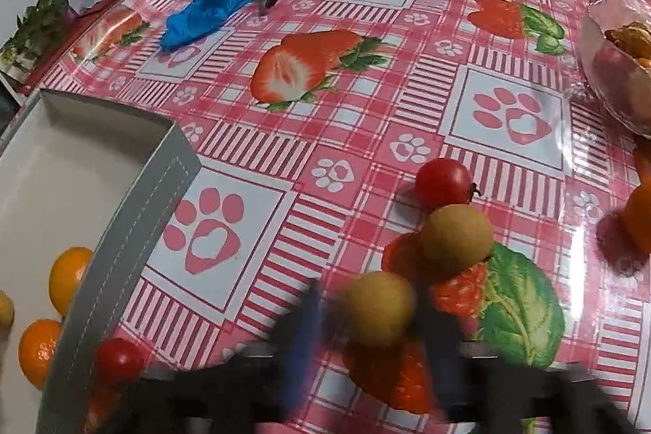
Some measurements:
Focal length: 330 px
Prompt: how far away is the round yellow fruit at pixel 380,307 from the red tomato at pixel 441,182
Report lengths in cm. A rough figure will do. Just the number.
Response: 6

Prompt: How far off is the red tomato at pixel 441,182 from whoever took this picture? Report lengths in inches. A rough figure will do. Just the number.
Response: 5

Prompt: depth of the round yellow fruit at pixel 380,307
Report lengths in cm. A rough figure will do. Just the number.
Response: 10

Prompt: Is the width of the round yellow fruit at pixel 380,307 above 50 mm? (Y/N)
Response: N

